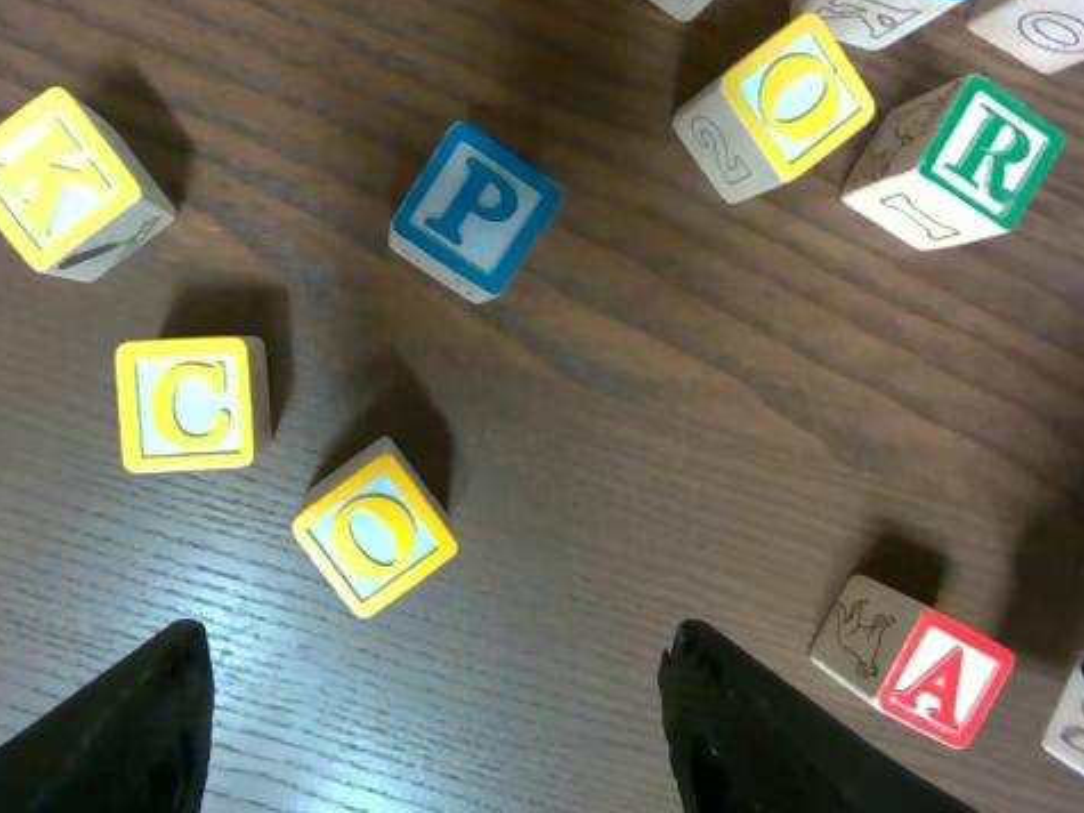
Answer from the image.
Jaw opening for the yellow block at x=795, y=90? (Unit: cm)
It measures about 2.9 cm.
